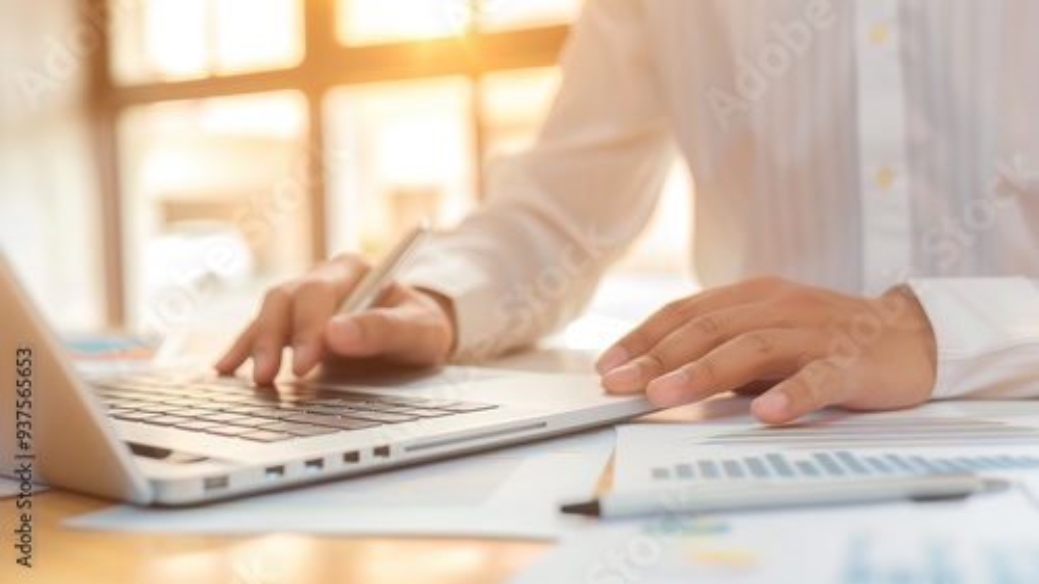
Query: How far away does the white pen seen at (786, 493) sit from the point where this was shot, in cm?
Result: 58.8
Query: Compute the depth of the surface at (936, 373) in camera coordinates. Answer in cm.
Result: 77.5
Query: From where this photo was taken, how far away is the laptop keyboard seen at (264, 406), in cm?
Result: 74.7
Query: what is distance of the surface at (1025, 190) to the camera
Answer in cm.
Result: 99.9
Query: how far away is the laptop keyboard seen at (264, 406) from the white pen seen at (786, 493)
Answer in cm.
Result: 25.6
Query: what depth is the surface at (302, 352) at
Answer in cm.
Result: 86.1
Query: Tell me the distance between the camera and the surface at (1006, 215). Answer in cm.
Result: 101.0
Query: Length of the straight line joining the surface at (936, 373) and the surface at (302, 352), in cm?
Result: 30.6
